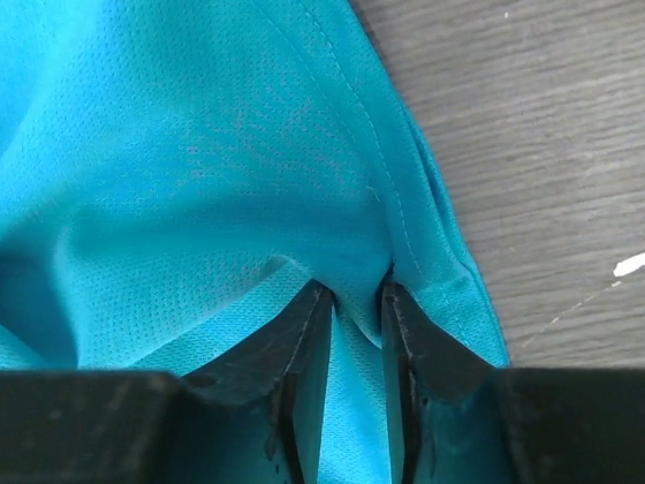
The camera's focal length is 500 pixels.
I need to know which is nearer the camera, pixel (175,68) or pixel (439,354).
pixel (439,354)
I need to know which is nearer the camera, pixel (241,367) or pixel (433,309).
pixel (241,367)
I need to know which is nearer the camera, pixel (143,163) or pixel (423,384).
pixel (423,384)
the depth at pixel (475,384), in inches? No need to be exact. Leave out the unit.
3
Tell me how far it is between pixel (175,68) and pixel (423,384). Measure in inches. No need to be exact. Leave out the unit.
4
What's the distance between pixel (439,354) and pixel (433,309), in inches? No need to be exact. Leave out the unit.
2
